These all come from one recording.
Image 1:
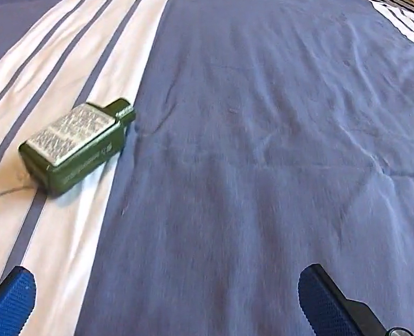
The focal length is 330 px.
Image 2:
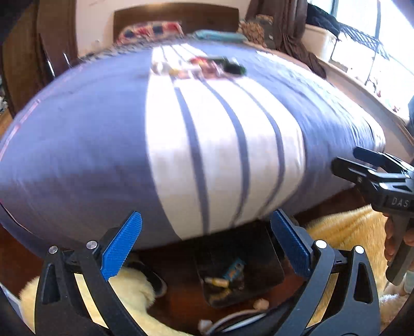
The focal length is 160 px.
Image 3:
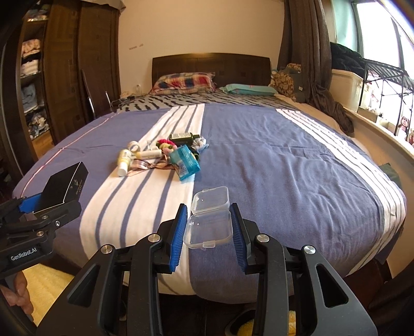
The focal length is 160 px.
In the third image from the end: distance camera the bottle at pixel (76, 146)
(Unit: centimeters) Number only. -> 18.3
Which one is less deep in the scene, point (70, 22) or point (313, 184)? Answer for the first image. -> point (313, 184)
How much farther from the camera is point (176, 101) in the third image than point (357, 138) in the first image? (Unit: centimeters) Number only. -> 86.3
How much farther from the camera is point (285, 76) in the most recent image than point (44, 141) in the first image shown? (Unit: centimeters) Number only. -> 113.8
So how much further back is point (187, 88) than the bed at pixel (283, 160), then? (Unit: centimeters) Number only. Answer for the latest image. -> 108.1
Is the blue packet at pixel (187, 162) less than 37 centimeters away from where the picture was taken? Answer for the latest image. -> yes
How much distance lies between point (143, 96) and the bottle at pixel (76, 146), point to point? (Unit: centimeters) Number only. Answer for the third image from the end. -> 10.0
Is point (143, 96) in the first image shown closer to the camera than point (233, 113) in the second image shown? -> no
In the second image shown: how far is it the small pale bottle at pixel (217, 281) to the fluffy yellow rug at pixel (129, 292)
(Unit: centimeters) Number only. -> 29.7
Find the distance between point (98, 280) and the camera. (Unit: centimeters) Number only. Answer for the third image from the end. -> 15.1
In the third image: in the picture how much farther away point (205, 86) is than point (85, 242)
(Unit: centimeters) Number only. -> 120.6
